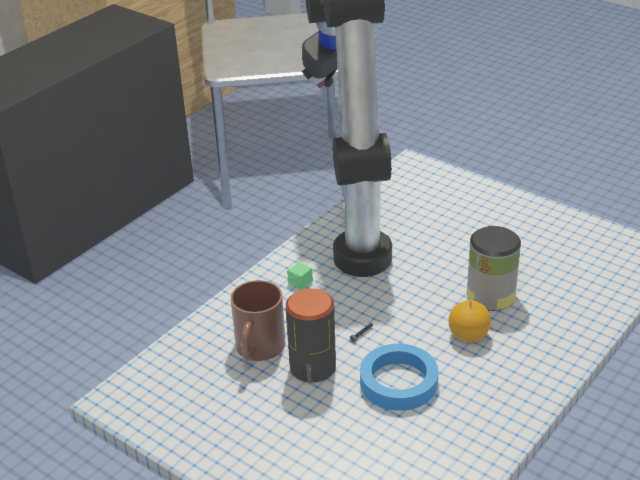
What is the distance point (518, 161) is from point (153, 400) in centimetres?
224.7

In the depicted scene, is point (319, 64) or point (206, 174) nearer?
point (319, 64)

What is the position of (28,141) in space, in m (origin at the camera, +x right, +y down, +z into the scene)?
(-0.782, -0.264, 2.774)

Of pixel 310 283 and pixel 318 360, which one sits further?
pixel 310 283

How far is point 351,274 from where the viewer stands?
1.625m

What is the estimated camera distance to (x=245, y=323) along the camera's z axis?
1.429 m

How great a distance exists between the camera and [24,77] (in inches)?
110.59

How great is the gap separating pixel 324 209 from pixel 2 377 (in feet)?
3.631

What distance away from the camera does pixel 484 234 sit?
1.523 meters

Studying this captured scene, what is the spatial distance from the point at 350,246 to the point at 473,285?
207mm

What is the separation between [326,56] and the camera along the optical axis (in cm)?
169.2

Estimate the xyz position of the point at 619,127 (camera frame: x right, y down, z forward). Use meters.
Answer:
(1.039, -0.390, 3.586)

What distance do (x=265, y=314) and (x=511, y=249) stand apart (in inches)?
14.49

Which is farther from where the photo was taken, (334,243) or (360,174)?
(334,243)

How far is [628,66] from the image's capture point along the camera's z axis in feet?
12.960

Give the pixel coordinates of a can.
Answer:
(311, 335)

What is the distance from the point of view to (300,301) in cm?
139.4

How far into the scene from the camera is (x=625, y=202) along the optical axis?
3.217 m
